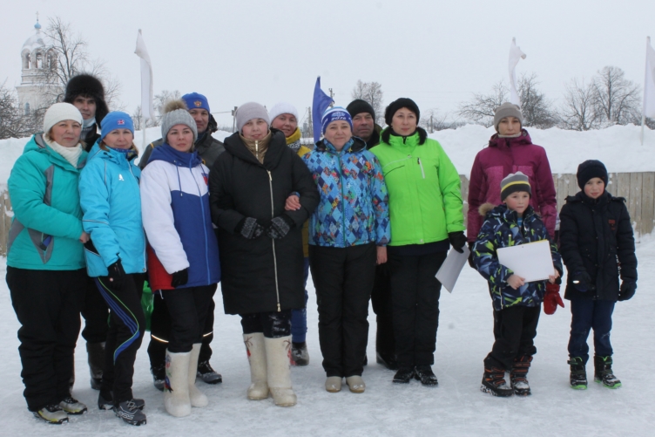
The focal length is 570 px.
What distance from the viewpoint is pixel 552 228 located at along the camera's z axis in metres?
3.95

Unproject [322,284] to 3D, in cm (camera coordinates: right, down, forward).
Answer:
(-3, 45, 384)

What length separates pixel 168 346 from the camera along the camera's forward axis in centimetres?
349

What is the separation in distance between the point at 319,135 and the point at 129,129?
2021 millimetres

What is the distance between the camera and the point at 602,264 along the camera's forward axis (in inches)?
147

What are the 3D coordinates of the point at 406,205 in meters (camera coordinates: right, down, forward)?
(0.54, -0.09, 3.91)

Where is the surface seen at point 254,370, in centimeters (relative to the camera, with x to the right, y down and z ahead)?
(-48, 100, 374)

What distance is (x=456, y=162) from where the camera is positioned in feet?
43.3

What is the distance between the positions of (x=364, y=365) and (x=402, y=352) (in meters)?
0.47

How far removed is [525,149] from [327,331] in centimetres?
188

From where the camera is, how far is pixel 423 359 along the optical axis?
13.1 ft

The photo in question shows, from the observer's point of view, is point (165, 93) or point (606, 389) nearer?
point (606, 389)

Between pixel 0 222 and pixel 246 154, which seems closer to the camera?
pixel 246 154

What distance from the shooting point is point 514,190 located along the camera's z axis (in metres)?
3.61

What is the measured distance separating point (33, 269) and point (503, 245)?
2845 mm

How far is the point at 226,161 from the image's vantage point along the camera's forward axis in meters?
3.62

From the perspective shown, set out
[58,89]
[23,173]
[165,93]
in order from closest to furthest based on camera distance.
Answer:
[23,173] → [58,89] → [165,93]

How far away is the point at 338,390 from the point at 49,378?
1790 millimetres

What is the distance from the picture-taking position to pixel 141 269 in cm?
336

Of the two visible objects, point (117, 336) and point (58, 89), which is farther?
point (58, 89)

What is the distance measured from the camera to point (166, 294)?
3.44 metres

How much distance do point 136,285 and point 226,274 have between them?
1.81 ft

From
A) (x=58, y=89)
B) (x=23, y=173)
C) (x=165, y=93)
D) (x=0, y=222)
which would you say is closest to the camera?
(x=23, y=173)
